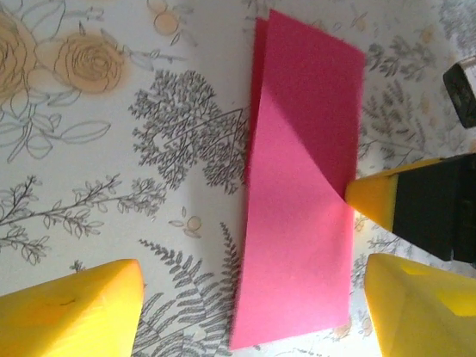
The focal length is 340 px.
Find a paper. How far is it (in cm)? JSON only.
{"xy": [297, 262], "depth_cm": 20.4}
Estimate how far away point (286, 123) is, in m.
0.20
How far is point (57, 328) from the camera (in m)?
0.06
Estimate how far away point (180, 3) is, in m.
0.17
